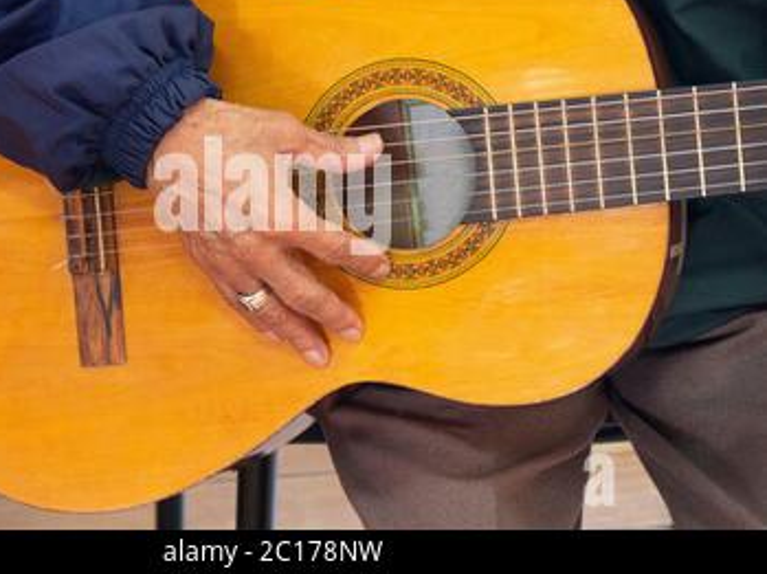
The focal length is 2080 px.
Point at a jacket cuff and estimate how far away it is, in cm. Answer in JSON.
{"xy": [152, 117], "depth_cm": 123.8}
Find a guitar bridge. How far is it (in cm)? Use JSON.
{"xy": [95, 276], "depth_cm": 130.3}
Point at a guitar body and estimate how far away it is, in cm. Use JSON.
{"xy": [176, 322], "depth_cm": 130.0}
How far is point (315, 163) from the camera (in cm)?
124.0
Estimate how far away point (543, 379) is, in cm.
124.9
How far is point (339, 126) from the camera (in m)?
1.280
